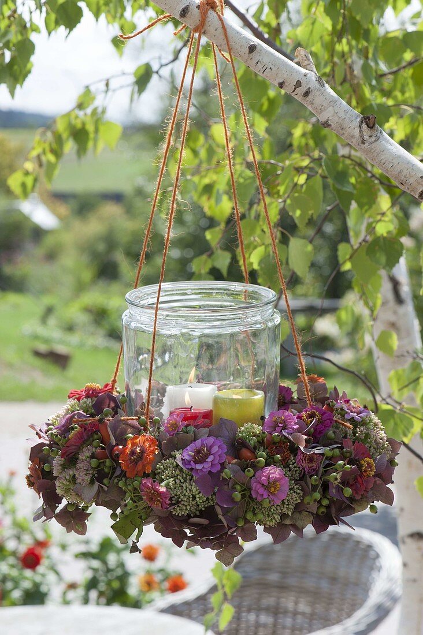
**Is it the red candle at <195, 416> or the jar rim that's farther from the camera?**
the jar rim

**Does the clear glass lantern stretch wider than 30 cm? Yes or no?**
no

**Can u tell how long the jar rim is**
approx. 17.0 cm

